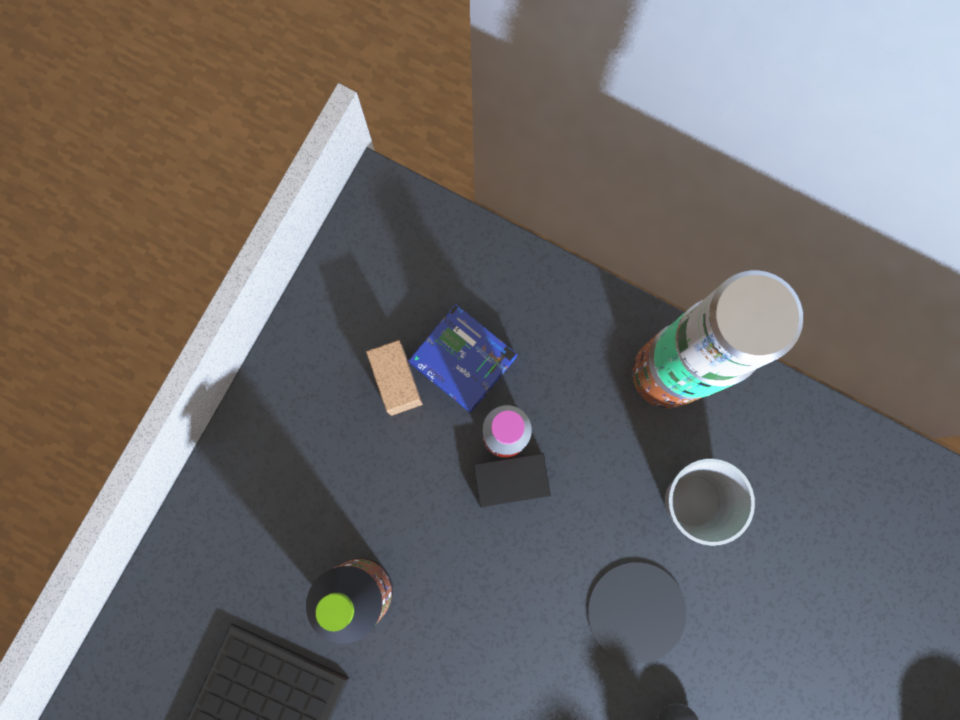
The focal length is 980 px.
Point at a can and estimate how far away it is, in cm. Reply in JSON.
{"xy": [740, 326], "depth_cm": 68.8}
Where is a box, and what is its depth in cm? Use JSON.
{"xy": [512, 480], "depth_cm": 98.8}
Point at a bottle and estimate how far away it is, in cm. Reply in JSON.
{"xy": [506, 431], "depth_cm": 89.7}
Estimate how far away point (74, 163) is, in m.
2.035
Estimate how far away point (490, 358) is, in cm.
100.4
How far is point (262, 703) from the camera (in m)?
0.968
